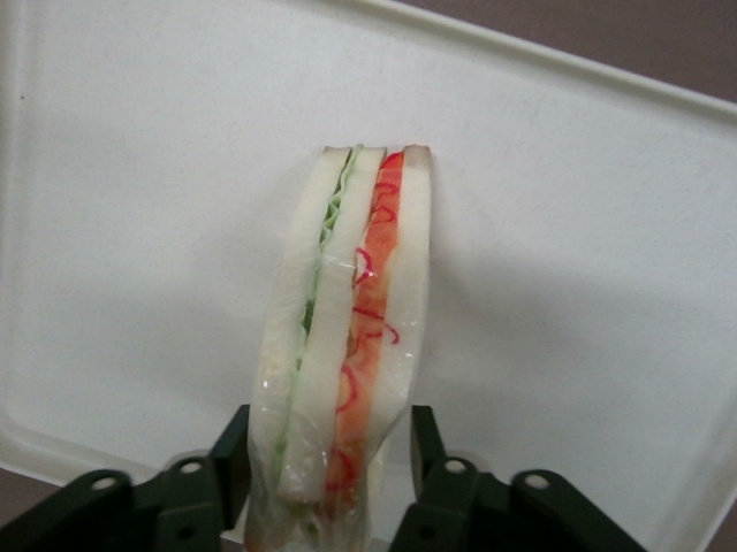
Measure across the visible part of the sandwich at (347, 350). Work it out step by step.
Real size ≈ 4.7 cm
Endpoints: (263, 336), (417, 363)
Size in the image = √((417 − 263)² + (363 − 336)²) = 156 px
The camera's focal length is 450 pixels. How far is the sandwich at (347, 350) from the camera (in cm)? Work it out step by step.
Depth = focal length × real size / size in the image = 450 × 4.7 / 156 = 13.6 cm
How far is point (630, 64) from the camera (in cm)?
17.8
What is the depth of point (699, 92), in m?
0.178
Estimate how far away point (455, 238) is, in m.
0.199
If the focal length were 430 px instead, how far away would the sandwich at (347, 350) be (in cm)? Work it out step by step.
Depth = focal length × real size / size in the image = 430 × 4.7 / 156 = 13.0 cm
